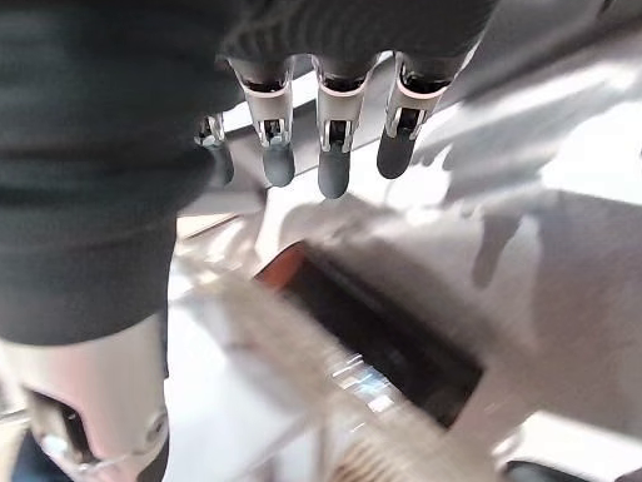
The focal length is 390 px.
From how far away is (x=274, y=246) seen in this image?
2.212ft

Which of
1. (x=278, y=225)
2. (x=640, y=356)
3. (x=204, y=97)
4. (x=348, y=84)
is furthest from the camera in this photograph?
(x=278, y=225)

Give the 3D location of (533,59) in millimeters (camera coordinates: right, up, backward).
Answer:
(216, 184, -450)

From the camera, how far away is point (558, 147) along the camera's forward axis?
46.7cm

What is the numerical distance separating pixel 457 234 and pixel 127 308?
501mm

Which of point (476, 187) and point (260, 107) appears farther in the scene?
point (476, 187)

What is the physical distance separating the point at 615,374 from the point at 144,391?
1.739ft

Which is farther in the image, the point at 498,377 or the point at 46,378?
the point at 498,377

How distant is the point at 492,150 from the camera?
49.7 centimetres

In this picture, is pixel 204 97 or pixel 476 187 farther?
pixel 476 187

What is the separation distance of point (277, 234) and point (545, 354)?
1.354 feet

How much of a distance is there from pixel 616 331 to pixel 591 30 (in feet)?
0.990

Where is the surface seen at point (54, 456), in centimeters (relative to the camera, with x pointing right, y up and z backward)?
(-5.4, -4.3, -7.1)

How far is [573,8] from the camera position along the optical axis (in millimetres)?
361

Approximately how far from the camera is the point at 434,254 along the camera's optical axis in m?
0.536

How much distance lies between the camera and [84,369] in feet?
0.208

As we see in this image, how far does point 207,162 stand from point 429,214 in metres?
0.497

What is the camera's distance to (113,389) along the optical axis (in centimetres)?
6.8

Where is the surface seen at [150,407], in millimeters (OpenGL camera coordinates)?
(-35, -35, -77)

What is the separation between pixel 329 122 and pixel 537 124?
0.406 meters

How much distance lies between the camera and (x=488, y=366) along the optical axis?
0.512 metres

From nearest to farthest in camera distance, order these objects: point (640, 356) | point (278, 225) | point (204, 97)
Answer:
point (204, 97)
point (640, 356)
point (278, 225)

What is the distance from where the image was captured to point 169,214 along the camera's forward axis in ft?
0.199
